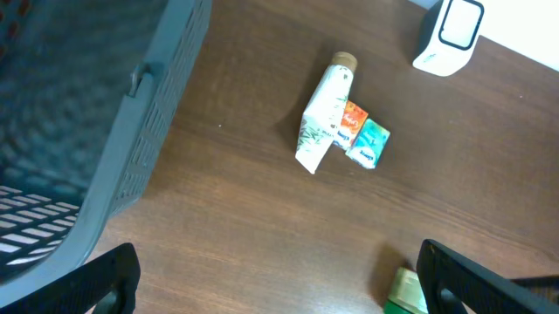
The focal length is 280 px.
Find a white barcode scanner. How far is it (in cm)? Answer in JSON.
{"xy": [449, 33], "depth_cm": 51.3}
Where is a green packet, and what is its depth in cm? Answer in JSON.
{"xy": [365, 151], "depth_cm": 48.8}
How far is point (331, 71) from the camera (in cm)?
48.5
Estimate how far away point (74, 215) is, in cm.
36.0
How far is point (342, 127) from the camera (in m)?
0.487
